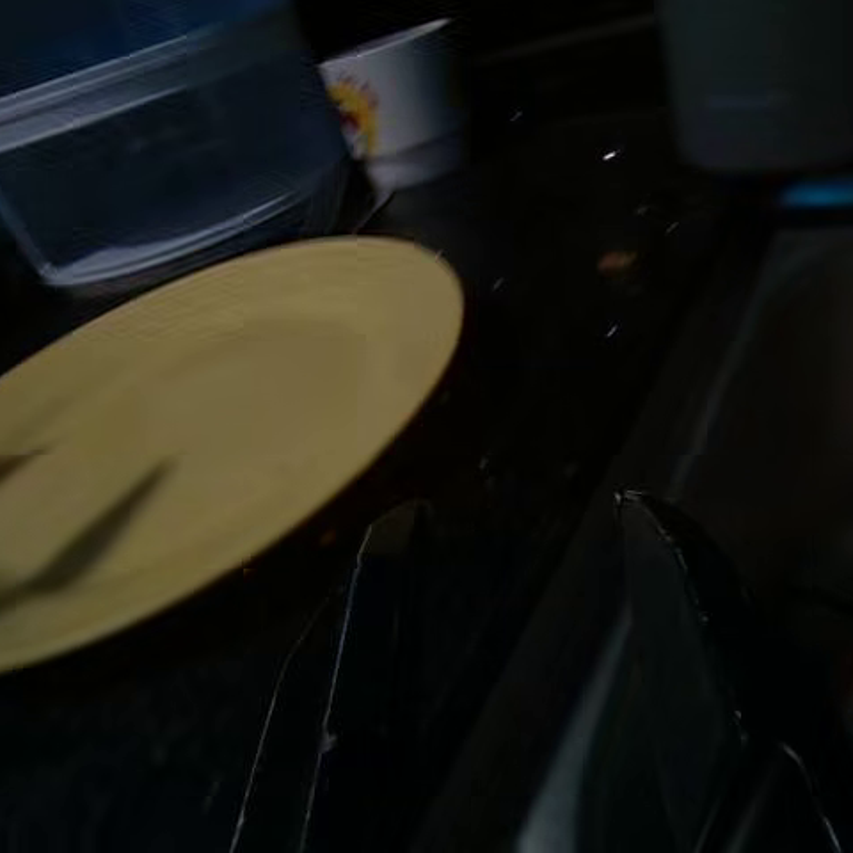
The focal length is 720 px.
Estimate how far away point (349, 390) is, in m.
0.239
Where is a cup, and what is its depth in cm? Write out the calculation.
Position in the image: (393, 89)
Edge pixels: (345, 129), (457, 91)
Span in the image = √((457 − 345)² + (129 − 91)²) = 118 px
Physical span ≈ 7.1 cm
Distance = focal length × physical span ÷ span in the image = 720 × 7.1 ÷ 118 = 43.3 cm
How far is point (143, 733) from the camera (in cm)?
15.0
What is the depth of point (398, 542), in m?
0.090
